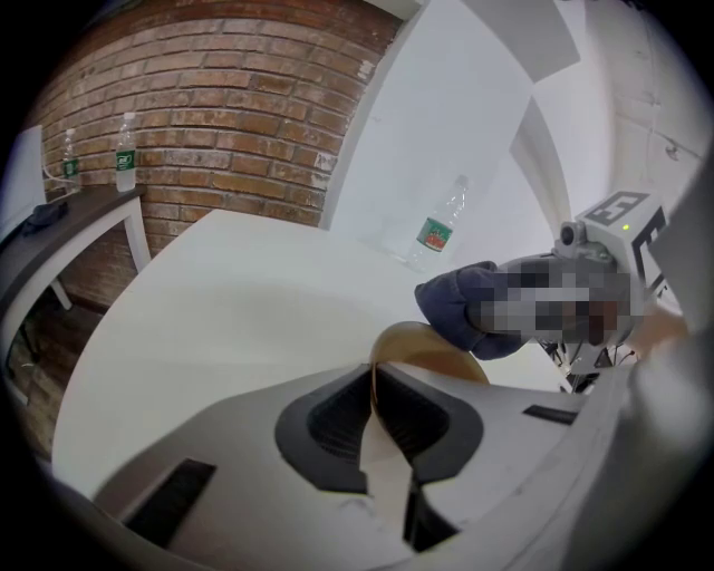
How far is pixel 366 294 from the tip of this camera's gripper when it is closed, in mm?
135

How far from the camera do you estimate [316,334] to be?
158 mm

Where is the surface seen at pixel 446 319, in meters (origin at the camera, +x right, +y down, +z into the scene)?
(0.064, 0.030, 0.123)

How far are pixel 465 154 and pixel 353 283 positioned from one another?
431 millimetres

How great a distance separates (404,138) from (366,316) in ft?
1.17

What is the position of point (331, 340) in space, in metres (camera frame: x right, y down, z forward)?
(-0.033, 0.059, 0.160)

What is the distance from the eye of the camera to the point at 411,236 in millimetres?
433

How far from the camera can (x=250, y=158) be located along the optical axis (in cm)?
34.4

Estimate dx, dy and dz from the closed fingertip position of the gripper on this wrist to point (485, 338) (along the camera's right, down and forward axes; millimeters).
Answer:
(93, -5, 10)

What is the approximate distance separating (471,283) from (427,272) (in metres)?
0.29

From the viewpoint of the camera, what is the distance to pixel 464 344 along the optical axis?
12.7 centimetres

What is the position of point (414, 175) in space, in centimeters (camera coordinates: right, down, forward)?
(11.1, -24.1, 33.7)

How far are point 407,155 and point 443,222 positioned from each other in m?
0.17

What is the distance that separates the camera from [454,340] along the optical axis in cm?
13.5

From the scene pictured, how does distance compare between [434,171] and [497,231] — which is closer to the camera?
[434,171]

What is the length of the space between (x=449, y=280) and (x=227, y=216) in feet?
1.23

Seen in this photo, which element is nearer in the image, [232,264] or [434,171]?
[232,264]

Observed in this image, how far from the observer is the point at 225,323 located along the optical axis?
0.402 feet

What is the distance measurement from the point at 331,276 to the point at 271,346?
135 millimetres

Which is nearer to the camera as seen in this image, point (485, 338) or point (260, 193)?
point (485, 338)

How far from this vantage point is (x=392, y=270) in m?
0.34

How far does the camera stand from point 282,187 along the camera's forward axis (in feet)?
1.40

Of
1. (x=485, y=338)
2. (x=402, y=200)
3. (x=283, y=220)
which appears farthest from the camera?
(x=283, y=220)

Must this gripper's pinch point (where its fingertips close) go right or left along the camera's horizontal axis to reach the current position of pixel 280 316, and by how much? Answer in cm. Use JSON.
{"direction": "left", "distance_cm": 9.3}

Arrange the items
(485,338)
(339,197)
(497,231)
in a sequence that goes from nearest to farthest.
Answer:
(485,338), (339,197), (497,231)

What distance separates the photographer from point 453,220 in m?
0.31
